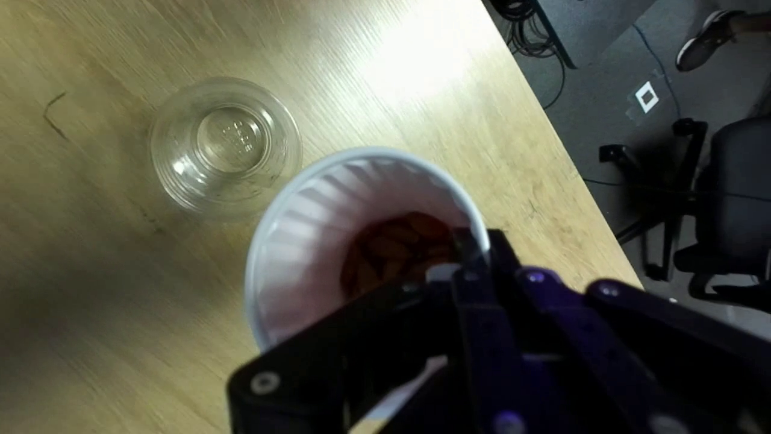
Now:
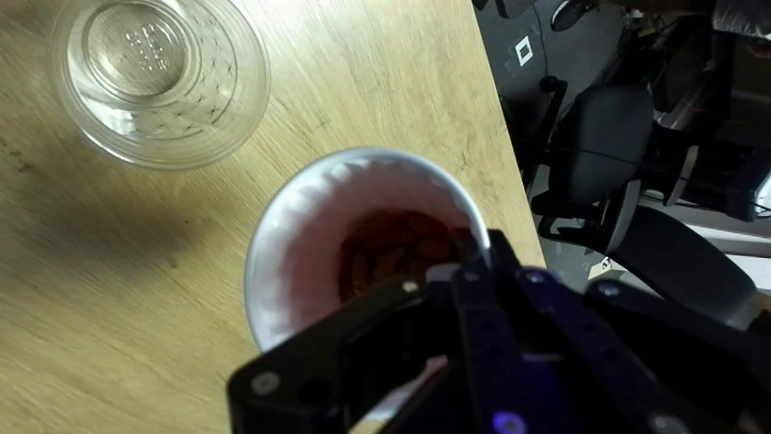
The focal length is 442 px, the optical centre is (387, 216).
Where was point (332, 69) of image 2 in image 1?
[385, 136]
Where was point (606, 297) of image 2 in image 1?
on the gripper
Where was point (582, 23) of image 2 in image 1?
[716, 58]
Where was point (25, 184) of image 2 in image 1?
[158, 243]
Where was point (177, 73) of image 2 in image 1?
[259, 153]
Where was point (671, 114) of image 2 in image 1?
out of view
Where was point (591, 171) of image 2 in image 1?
[746, 217]
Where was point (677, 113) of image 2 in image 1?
out of view
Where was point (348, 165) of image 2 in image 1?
moved
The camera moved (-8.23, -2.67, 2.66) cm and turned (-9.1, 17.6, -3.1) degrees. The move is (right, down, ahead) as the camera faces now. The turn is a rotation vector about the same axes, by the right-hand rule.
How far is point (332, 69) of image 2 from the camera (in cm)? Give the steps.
Match in image 1: (385, 136)
Lens distortion: small
Without the rotation = (385, 136) rotated by (9.1, -17.6, 3.1) degrees = (248, 50)
Shift in x = 248 - 332 = -84 px
Pixels from centre = 248 - 387 = -139 px
Depth = (focal length · move right - pixels from centre · move ahead) / shift = (442 · (-8.23) - (-139) · 2.66) / (-84) = (-3637.66 - (-369.74)) / (-84) = -3267.92 / (-84) = 38.9 cm
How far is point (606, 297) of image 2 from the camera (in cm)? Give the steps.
Match in image 1: it moves with the camera, so can't triangulate
Estimated depth ≈ 11.7 cm
